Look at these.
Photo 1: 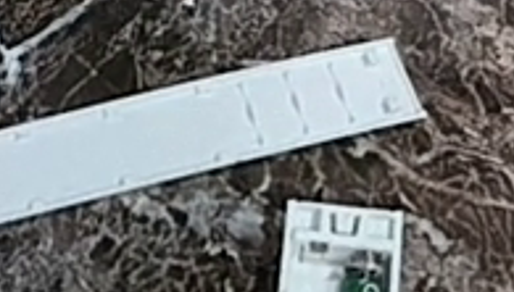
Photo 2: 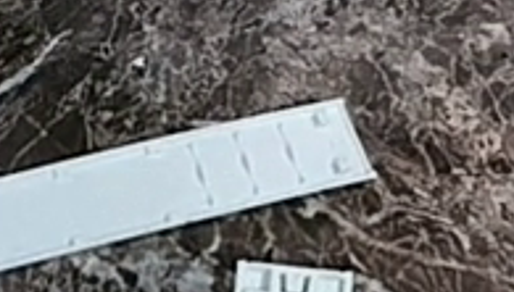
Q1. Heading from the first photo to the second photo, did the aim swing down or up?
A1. Up

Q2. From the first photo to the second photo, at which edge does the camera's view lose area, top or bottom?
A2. Bottom

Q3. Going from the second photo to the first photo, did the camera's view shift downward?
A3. Yes

